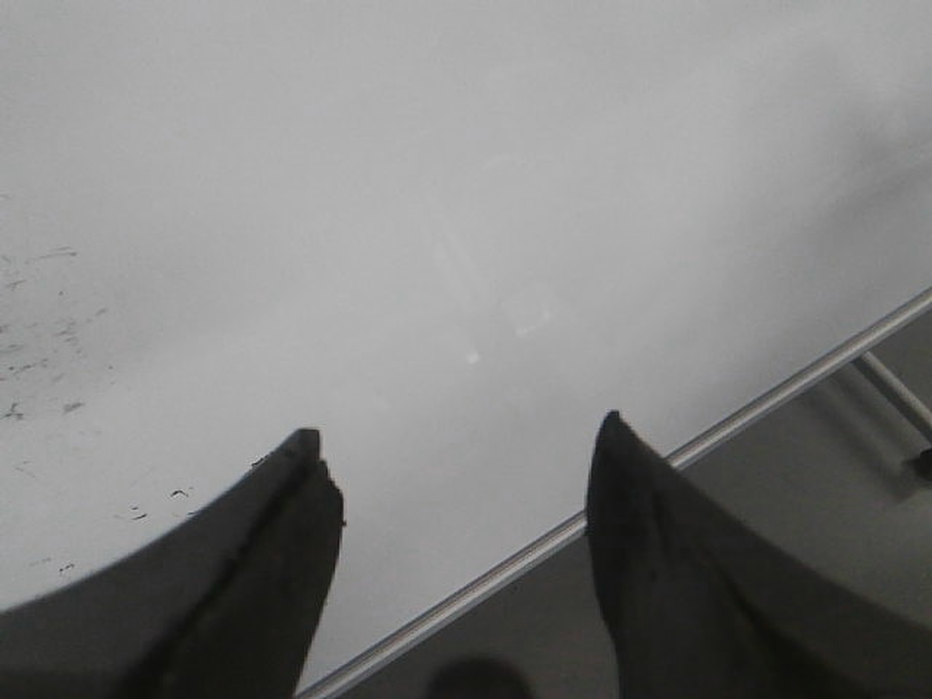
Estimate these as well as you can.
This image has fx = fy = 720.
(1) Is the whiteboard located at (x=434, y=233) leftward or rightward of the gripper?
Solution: left
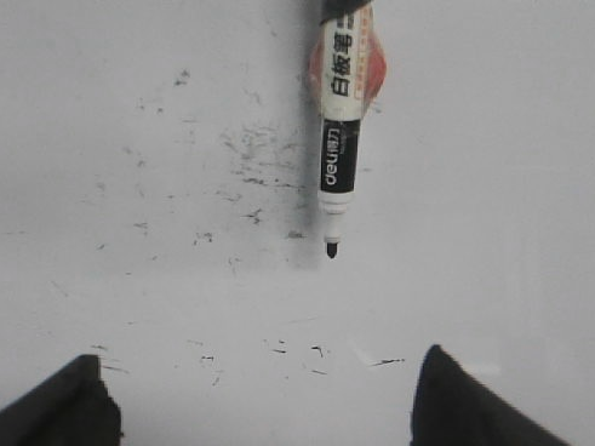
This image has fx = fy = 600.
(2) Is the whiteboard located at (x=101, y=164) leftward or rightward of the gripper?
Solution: left
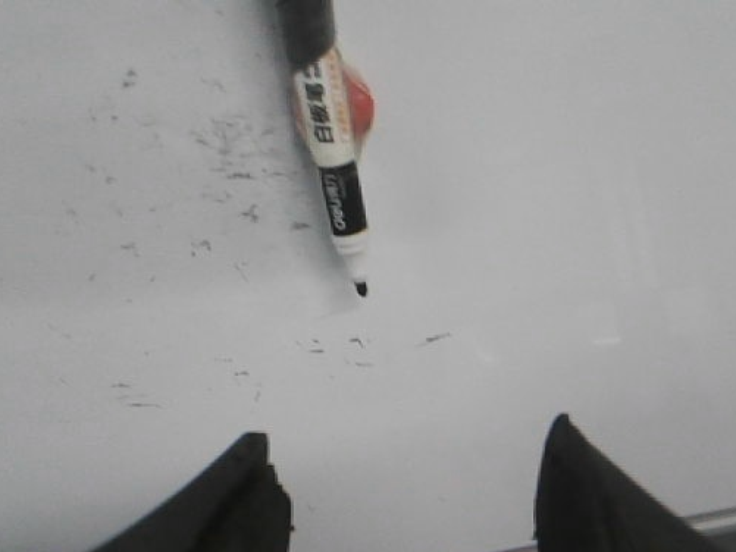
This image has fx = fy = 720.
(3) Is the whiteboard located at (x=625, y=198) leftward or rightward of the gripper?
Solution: right
